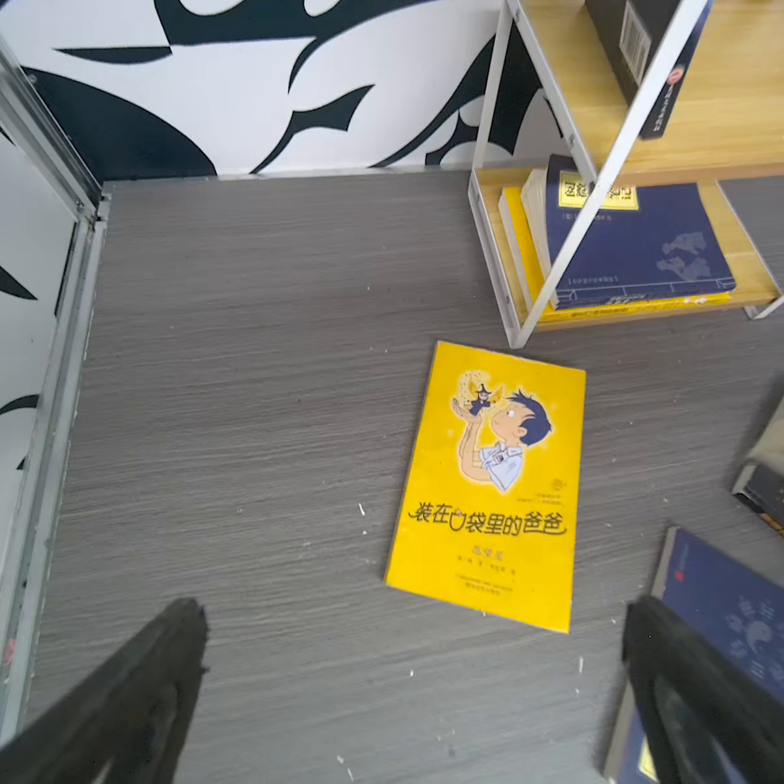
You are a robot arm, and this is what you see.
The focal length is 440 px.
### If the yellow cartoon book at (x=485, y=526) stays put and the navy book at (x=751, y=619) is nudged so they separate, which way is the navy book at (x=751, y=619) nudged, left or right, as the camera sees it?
Right.

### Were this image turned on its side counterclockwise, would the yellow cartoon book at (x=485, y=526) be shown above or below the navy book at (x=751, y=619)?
Below.

